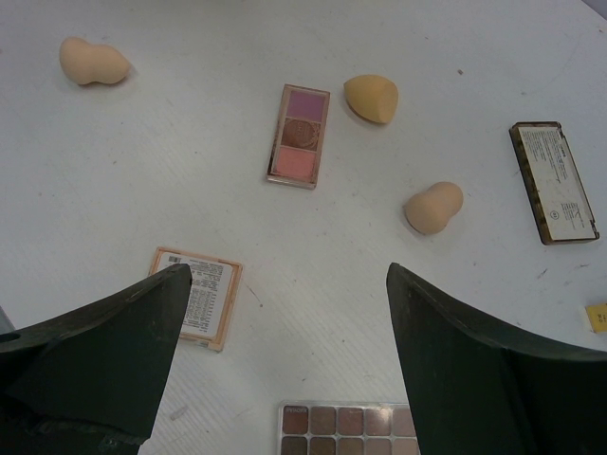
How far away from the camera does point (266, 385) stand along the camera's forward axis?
28.5 cm

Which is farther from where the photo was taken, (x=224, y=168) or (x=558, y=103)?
(x=558, y=103)

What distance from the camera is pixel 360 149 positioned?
1.184 ft

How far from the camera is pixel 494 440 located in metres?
0.07

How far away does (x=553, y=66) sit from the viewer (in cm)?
42.2

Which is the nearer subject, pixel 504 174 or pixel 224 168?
pixel 224 168

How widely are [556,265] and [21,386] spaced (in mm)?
398

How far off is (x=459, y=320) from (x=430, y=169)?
0.30m

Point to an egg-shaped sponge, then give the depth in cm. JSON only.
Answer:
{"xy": [372, 98], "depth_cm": 34.4}

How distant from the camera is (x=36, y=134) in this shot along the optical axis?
33.3cm

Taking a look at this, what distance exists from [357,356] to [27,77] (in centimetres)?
39.8

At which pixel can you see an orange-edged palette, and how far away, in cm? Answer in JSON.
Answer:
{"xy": [199, 296], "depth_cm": 29.2}

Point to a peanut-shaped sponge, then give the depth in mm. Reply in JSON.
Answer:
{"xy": [93, 60], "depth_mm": 331}

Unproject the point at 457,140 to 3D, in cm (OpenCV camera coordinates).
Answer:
(15.6, -9.4, 37.5)

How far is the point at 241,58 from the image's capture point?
38.2cm

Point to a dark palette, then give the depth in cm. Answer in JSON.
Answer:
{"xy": [554, 182], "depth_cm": 35.8}

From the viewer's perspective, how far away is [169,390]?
27.7 cm

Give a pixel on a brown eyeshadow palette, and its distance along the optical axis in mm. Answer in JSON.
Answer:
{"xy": [346, 429], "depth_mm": 276}

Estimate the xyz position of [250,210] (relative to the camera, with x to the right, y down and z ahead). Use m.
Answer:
(-0.047, -0.020, 0.330)

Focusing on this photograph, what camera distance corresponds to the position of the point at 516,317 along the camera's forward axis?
0.32 metres

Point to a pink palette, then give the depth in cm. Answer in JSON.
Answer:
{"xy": [297, 136], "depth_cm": 35.3}

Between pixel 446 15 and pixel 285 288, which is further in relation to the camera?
pixel 446 15

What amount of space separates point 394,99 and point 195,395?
31.3cm
